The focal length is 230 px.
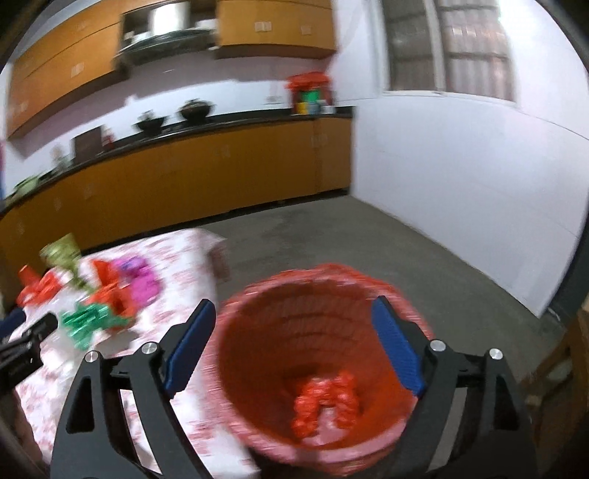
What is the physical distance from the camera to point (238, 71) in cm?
169.8

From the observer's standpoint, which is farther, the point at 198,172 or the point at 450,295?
the point at 198,172

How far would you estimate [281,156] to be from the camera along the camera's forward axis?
5.662 ft

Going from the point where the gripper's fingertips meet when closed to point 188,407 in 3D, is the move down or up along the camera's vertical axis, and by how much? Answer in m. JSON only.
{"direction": "down", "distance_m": 0.136}

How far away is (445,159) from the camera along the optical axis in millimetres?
1107

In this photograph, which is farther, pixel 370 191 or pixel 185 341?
pixel 370 191

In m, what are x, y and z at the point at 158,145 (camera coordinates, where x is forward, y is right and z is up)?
(1.314, -0.976, 0.674)

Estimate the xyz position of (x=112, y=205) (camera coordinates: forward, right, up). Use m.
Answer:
(1.325, -1.406, 0.265)

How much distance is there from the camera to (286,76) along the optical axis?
6.165ft

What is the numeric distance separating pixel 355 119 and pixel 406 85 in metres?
0.582

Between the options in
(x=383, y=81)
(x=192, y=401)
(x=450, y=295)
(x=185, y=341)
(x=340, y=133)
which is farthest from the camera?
(x=340, y=133)

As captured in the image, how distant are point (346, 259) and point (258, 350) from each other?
996mm

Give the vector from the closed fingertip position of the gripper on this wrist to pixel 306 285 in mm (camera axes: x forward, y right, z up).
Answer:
(221, 18, -35)

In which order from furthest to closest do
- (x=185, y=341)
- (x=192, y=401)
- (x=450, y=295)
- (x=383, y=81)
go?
(x=383, y=81) → (x=450, y=295) → (x=192, y=401) → (x=185, y=341)

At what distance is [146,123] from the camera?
1.329 m

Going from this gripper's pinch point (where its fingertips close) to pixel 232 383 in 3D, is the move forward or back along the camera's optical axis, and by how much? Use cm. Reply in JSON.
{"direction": "forward", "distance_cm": 10.2}

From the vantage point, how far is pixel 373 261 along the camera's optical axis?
1.213 meters

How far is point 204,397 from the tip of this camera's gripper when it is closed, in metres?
0.171

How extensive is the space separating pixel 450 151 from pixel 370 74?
36.53 inches

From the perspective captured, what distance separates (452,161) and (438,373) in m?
1.443

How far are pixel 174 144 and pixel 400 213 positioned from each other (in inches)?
69.49

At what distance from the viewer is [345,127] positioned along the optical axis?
5.898 ft

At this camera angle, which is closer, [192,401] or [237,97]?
[192,401]

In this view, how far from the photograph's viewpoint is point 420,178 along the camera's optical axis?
52.59 inches

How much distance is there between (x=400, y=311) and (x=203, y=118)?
191.2 centimetres

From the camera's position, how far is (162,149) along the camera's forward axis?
1338mm

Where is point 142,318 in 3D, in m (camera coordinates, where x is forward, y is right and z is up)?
(0.275, -0.233, -0.120)
